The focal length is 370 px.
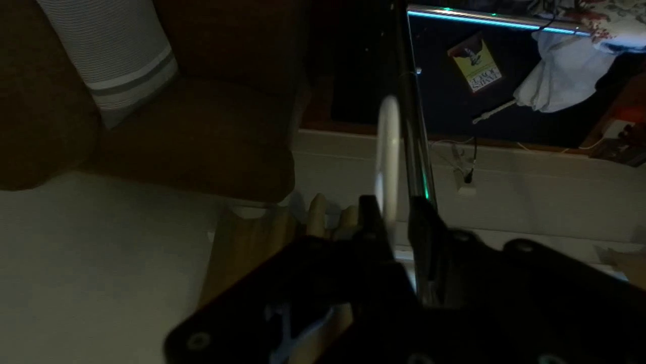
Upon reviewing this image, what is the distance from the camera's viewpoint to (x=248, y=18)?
3.545 feet

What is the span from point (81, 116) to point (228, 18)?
500 millimetres

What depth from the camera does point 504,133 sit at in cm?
131.9

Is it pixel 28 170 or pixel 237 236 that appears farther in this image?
pixel 237 236

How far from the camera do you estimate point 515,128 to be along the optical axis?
1301mm

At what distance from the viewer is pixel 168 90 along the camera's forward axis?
3.981ft

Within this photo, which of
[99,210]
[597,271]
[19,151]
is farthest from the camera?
[99,210]

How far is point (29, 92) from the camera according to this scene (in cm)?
93.2

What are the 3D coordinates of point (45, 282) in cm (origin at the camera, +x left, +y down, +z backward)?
(90.1, 31.8, -119.5)

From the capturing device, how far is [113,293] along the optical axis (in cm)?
119.6

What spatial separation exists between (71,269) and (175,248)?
1.070 ft

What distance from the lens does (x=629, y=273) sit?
1346 mm

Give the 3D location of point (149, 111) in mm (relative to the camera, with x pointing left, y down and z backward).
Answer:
(549, -224, -1153)

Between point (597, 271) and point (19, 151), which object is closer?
point (597, 271)

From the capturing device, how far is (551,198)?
1.723m

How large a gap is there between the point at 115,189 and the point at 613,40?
5.165ft

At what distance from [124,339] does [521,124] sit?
4.777 feet

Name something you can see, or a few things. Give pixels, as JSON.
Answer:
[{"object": "hanger", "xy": [387, 152]}]
